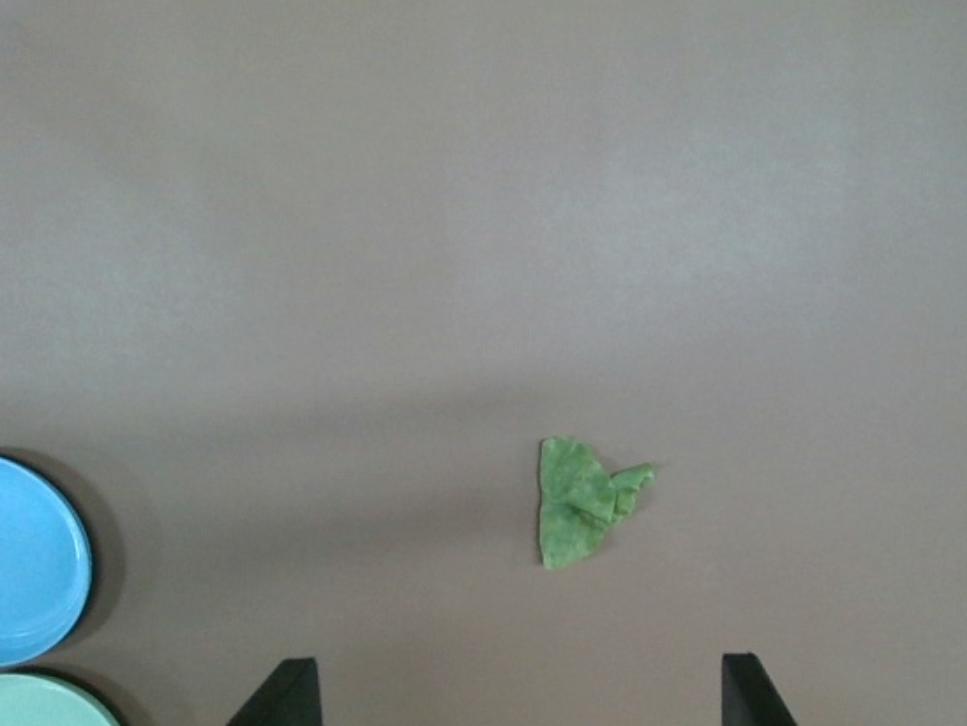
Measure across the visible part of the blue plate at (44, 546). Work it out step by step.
True size ~ 15.1 cm
Edges: (45, 483), (45, 650)
Apparent size = 650 - 483 = 167 px
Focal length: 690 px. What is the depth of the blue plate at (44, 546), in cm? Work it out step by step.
Distance = focal length * true size / apparent size = 690 * 15.1 / 167 = 62.4 cm
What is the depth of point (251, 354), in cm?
59.1
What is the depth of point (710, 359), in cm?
59.2
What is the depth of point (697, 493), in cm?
61.2
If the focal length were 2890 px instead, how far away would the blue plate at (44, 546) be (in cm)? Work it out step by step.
Distance = focal length * true size / apparent size = 2890 * 15.1 / 167 = 261.3 cm
